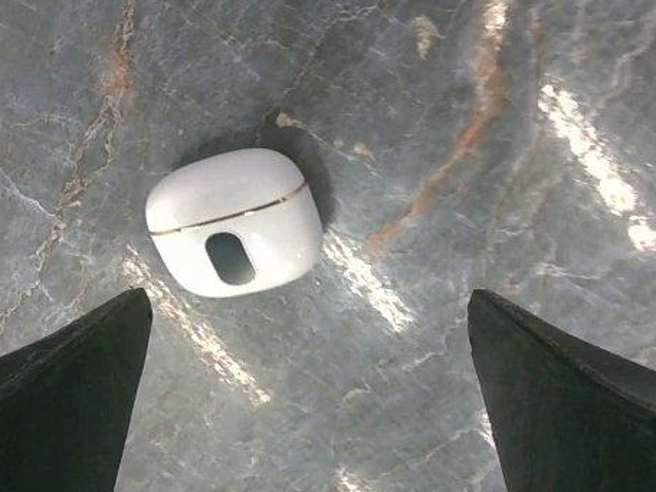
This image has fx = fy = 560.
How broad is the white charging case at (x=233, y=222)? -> Best guess: 5.1 cm.
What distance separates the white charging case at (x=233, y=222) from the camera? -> Looks like 16.5 cm.
